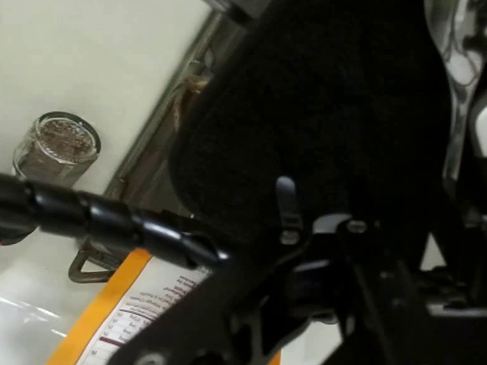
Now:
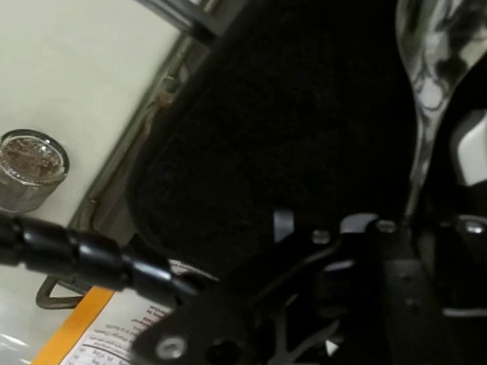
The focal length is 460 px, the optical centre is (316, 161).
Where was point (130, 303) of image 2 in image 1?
[164, 272]
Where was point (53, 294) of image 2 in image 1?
[84, 269]
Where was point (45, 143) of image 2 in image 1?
[78, 125]
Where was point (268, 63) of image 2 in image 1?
[300, 42]
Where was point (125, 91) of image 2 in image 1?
[154, 74]
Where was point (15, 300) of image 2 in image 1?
[48, 274]
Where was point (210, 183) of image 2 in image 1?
[244, 154]
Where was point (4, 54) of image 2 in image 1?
[41, 40]
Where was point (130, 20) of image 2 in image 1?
[160, 6]
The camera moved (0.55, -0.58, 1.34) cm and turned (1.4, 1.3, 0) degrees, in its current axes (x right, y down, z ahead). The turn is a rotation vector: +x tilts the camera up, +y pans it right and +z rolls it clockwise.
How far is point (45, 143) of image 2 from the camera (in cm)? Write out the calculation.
Match in image 1: (78, 125)
Lens distortion: small
With the camera's turn undone = (78, 125) rotated by (-1.4, -1.3, 0) degrees = (65, 136)
Parallax in x = 65 - 45 = 20 px
Pixels from centre = 65 - 316 = -251 px
Depth = (focal length · move right - pixels from centre · move ahead) / parallax = (460 · 0.55 - (-251) · 1.34) / 20 = (253 - (-336.34)) / 20 = 589.34 / 20 = 29.5 cm
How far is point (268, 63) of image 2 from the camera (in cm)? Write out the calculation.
Match in image 1: (300, 42)
Lens distortion: small
With the camera's turn undone = (300, 42) rotated by (-1.4, -1.3, 0) degrees = (290, 54)
Parallax in x = 290 - 268 = 22 px
Pixels from centre = 290 - 316 = -26 px
Depth = (focal length · move right - pixels from centre · move ahead) / parallax = (460 · 0.55 - (-26) · 1.34) / 22 = (253 - (-34.84)) / 22 = 287.84 / 22 = 13.1 cm
